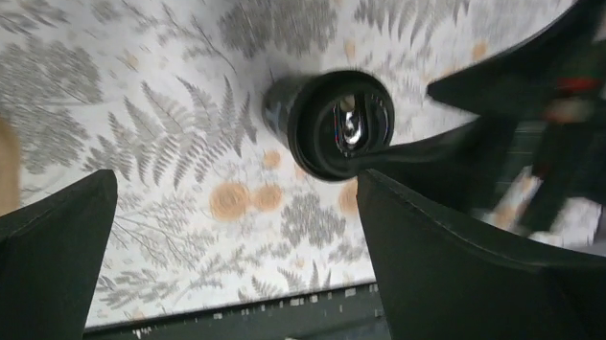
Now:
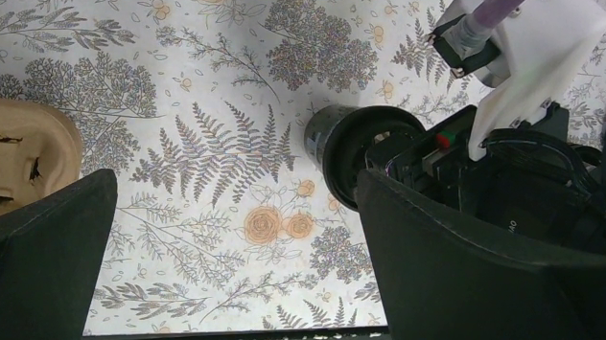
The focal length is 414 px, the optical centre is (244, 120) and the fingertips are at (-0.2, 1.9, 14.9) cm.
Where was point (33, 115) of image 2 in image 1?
out of view
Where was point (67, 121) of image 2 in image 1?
out of view
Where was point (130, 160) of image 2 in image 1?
[80, 150]
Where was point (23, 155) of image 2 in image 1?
out of view
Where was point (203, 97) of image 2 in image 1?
[153, 75]
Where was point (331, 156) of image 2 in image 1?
[296, 126]
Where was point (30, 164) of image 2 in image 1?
out of view
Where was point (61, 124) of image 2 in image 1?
out of view
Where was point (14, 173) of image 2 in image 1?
out of view
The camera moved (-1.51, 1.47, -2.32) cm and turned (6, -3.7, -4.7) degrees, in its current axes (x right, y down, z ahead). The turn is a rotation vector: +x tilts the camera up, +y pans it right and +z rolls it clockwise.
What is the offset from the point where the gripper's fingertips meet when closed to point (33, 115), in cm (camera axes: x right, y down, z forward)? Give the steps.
In image 1: out of view, so can't triangulate
Depth ≈ 26.6 cm
Right of the camera = (x - centre x) × depth / focal length = (33 - 244) × 26.6 / 414 = -13.6 cm
Down from the camera = (y - centre y) × depth / focal length = (115 - 120) × 26.6 / 414 = -0.3 cm
Offset = (right, down, depth) - fingertips = (-13.6, -0.3, 26.6) - (-0.2, 1.9, 14.9) = (-13.4, -2.2, 11.7) cm
Between the fingers? no
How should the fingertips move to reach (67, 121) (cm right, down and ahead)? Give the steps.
In image 1: out of view, so can't triangulate
Depth ≈ 29.2 cm
Right of the camera = (x - centre x) × depth / focal length = (67 - 244) × 29.2 / 414 = -12.5 cm
Down from the camera = (y - centre y) × depth / focal length = (121 - 120) × 29.2 / 414 = 0.1 cm
Offset = (right, down, depth) - fingertips = (-12.5, 0.1, 29.2) - (-0.2, 1.9, 14.9) = (-12.3, -1.8, 14.3) cm
Between the fingers? no
